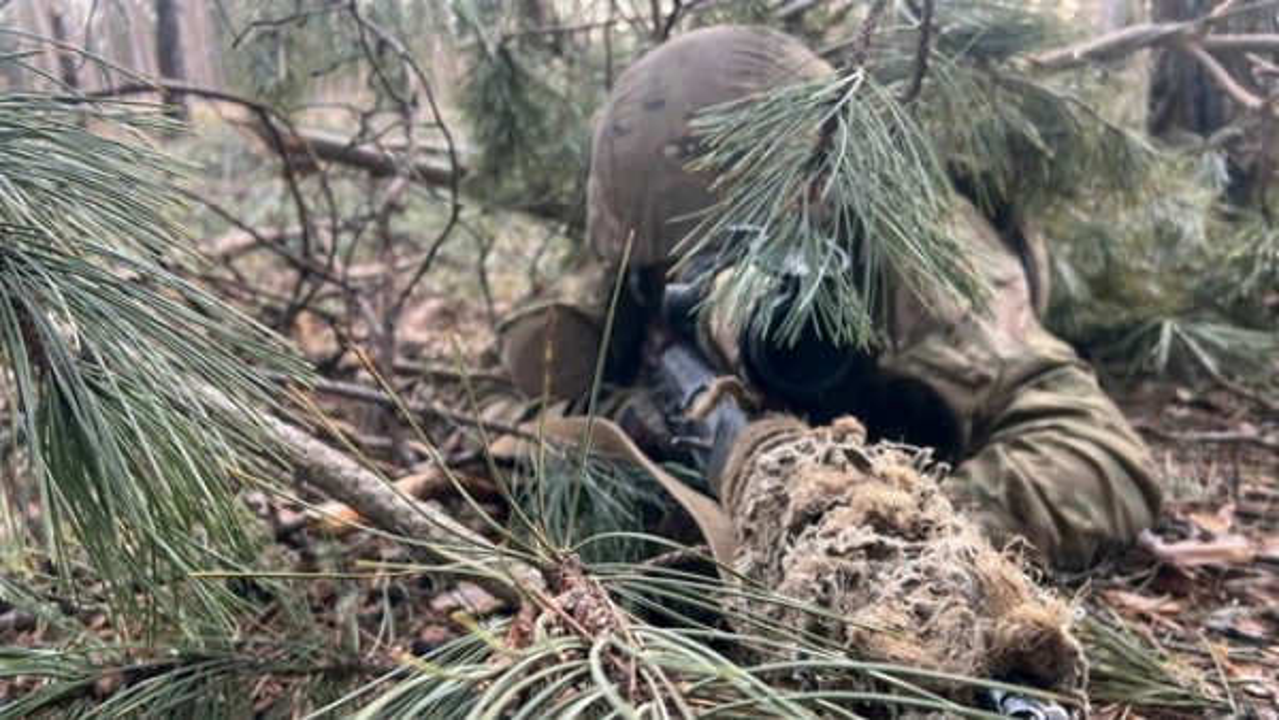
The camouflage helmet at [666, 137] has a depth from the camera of 4.6 feet.
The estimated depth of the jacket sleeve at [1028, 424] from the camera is 4.0 feet.
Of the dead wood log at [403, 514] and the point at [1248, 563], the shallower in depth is the dead wood log at [403, 514].
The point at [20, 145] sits 2.7 feet from the camera.
